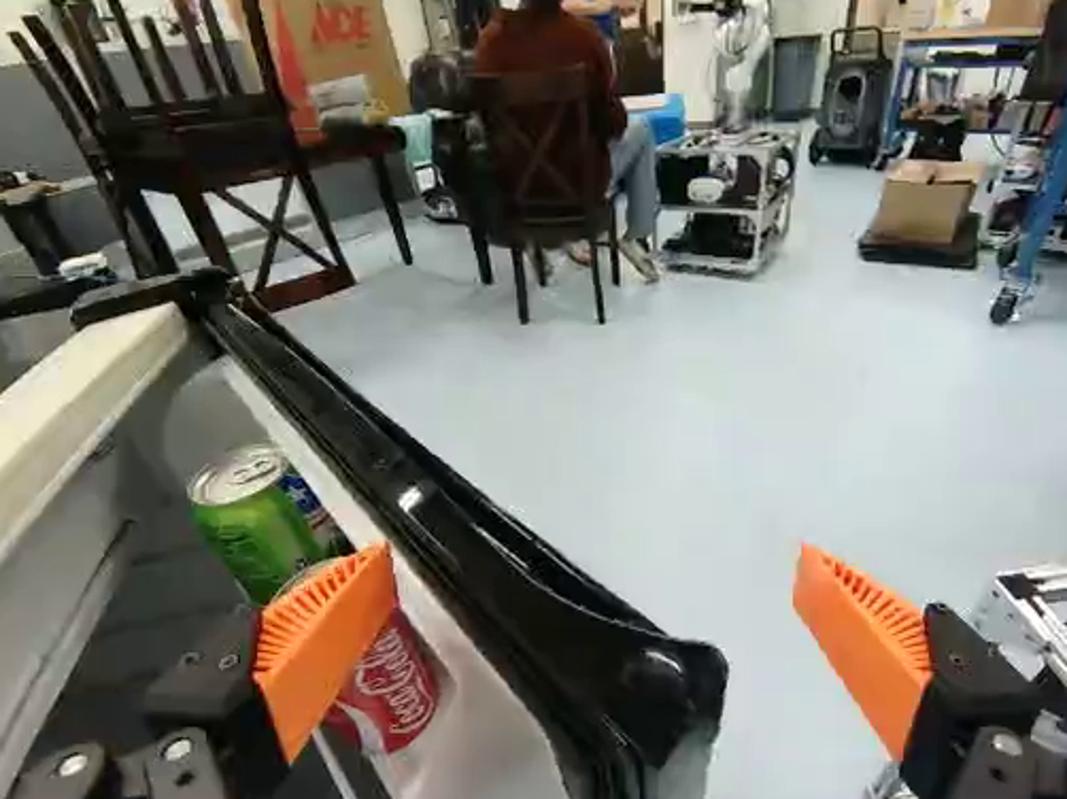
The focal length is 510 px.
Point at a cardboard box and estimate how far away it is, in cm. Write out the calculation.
Position in the image: (927, 196)
Edges: (884, 185), (965, 212)
Size in pixels = sqrt((965 - 884)^2 + (212 - 185)^2) = 85 px
Physical size: about 38.6 cm
Depth = focal length * physical size / size in pixels = 510 * 38.6 / 85 = 231.6 cm
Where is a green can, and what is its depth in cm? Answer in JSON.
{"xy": [247, 517], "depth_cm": 27.4}
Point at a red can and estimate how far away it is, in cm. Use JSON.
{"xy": [383, 706], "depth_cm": 24.5}
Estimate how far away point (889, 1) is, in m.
5.844
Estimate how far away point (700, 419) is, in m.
1.576
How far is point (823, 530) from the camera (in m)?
1.188
